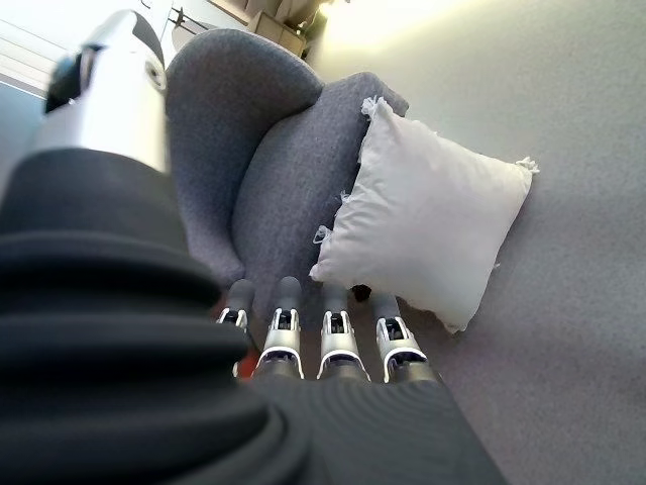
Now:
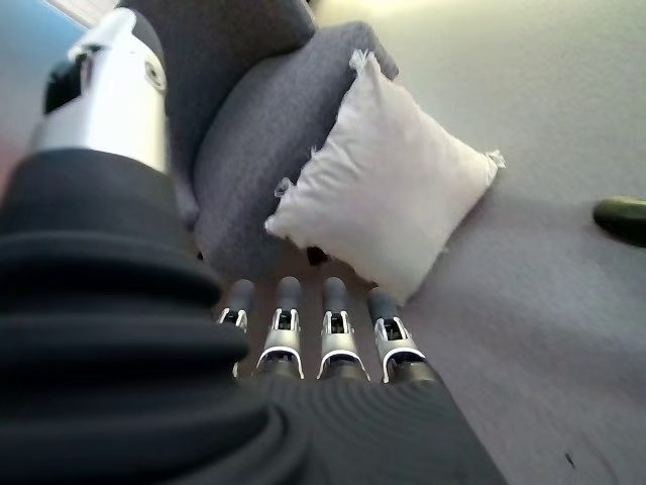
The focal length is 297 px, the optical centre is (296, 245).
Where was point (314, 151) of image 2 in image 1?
[344, 196]
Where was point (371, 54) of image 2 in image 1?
[381, 98]
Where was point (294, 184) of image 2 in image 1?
[331, 230]
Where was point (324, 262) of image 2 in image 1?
[371, 295]
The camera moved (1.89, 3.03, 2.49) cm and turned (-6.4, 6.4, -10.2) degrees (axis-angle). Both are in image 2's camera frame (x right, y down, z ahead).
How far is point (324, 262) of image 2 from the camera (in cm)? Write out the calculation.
Match in image 1: (371, 295)
Lens distortion: small
With the camera's turn undone = (371, 295) rotated by (6.4, -6.4, 10.2) degrees = (329, 270)
Disparity in y = 270 − 262 = 8 px, too small to triangulate
Estimated depth ≈ 98.6 cm
